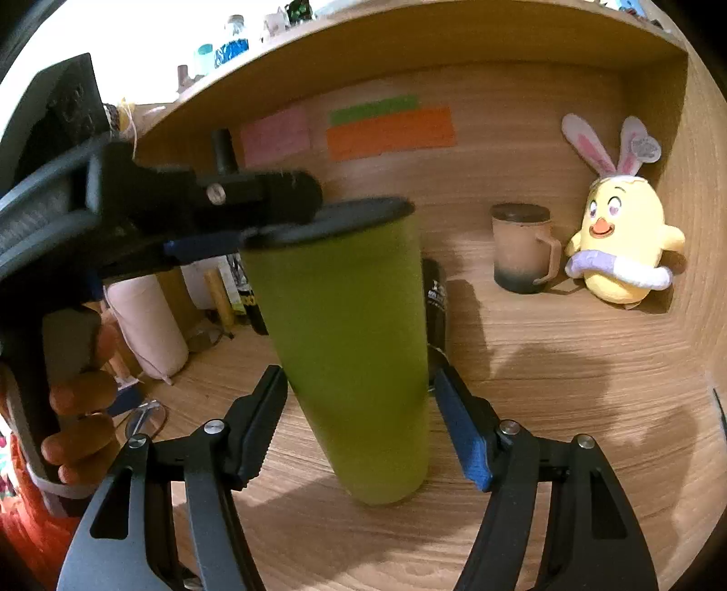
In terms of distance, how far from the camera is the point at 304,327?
8.3 centimetres

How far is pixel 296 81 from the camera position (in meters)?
0.286

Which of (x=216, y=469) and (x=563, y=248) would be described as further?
(x=563, y=248)

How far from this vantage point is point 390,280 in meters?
0.081

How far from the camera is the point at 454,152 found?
368 mm

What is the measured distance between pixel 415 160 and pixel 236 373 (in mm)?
401

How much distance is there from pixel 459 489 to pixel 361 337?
0.152m

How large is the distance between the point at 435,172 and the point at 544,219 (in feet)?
0.599

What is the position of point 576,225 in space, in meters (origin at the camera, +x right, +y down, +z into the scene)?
(0.358, -0.126, 0.345)

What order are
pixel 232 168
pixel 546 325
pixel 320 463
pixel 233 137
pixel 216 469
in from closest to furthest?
1. pixel 216 469
2. pixel 320 463
3. pixel 546 325
4. pixel 232 168
5. pixel 233 137

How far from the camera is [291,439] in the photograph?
222mm

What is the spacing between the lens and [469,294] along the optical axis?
0.386 metres

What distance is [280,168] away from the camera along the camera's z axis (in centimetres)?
46.9

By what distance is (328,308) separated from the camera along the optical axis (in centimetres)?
7.9

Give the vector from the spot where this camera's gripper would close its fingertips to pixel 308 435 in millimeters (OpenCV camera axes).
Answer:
(-44, 80, 95)

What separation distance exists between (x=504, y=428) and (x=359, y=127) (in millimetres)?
453

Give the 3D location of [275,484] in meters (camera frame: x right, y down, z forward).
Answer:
(-0.065, 0.143, 0.180)

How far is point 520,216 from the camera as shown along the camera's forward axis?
30.5 cm

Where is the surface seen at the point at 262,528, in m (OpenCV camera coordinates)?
(-0.069, 0.162, 0.144)

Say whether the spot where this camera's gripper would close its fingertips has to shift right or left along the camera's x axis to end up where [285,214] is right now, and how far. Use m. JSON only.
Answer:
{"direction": "left", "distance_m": 0.025}

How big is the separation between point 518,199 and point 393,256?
404mm

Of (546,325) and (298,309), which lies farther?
(546,325)

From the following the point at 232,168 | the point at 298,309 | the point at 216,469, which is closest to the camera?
the point at 216,469

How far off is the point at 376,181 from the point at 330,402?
408 mm

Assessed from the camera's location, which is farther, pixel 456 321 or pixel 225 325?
pixel 225 325

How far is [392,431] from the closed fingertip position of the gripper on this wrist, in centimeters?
3.1

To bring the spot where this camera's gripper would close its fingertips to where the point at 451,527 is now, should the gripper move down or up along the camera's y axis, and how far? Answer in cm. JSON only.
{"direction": "down", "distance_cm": 10.6}
